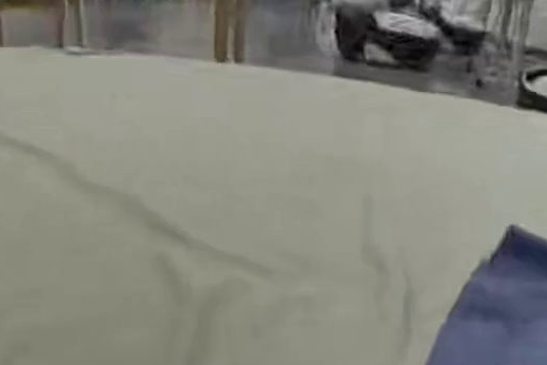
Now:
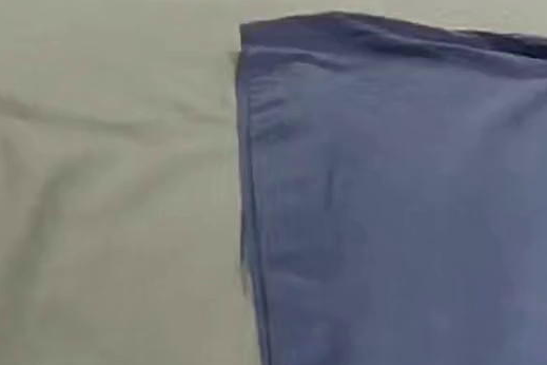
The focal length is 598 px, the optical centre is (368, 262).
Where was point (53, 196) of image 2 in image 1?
[205, 314]
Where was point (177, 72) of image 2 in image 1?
[288, 217]
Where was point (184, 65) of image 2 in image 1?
[293, 211]
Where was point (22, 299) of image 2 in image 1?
out of view
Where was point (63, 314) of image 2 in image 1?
out of view
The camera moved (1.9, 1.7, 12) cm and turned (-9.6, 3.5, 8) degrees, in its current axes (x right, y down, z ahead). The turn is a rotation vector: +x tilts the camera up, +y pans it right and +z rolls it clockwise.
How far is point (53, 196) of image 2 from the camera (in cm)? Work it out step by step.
In image 1: (205, 314)
Lens distortion: too large to triangulate
Depth ~ 25.0 cm
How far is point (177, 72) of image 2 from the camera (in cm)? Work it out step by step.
In image 1: (288, 217)
Lens distortion: too large to triangulate
Depth ~ 38.7 cm
